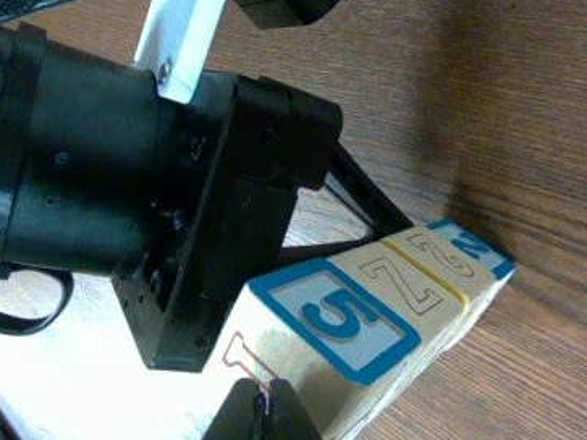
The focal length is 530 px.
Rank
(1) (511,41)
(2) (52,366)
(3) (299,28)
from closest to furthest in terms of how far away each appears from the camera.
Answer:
1. (1) (511,41)
2. (3) (299,28)
3. (2) (52,366)

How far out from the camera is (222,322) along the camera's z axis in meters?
0.114

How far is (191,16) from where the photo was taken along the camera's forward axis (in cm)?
11.4

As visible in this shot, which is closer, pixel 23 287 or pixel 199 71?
pixel 199 71

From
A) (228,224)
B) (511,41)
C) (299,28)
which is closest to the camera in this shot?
(228,224)

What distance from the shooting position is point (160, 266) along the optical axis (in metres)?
0.118

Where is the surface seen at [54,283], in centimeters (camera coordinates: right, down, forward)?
(-18.7, 5.0, 39.8)

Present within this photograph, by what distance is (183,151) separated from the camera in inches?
4.69

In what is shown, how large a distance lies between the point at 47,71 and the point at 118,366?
0.276 m

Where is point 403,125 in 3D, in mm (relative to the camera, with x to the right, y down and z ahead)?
(43, -37, 208)

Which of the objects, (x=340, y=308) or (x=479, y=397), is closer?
(x=340, y=308)

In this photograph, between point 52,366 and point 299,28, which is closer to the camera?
point 299,28

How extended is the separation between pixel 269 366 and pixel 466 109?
0.133 metres

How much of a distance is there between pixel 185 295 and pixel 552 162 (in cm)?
13.3

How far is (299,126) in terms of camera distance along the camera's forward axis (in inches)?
4.31

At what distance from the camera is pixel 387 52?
0.211m

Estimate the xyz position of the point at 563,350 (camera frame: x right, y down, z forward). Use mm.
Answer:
(89, 43, 179)

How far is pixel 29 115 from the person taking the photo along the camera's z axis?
0.350 feet

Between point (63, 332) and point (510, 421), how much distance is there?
0.321m

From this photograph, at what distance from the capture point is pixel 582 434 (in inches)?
6.99

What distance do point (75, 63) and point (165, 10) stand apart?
30 millimetres

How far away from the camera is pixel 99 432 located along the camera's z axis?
369 millimetres
